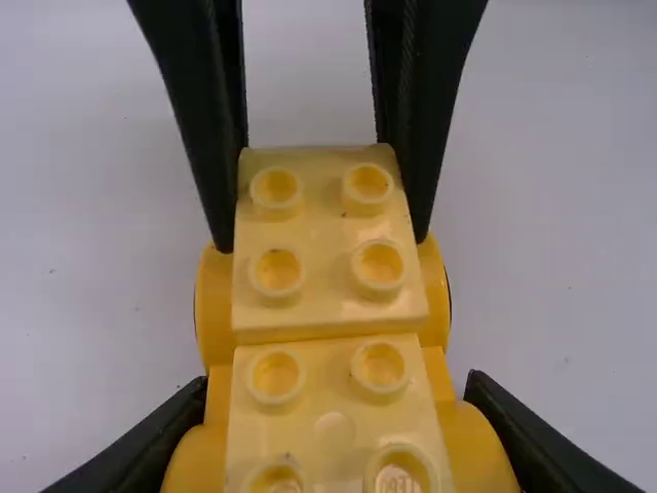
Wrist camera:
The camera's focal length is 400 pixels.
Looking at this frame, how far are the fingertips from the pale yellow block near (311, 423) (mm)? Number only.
36
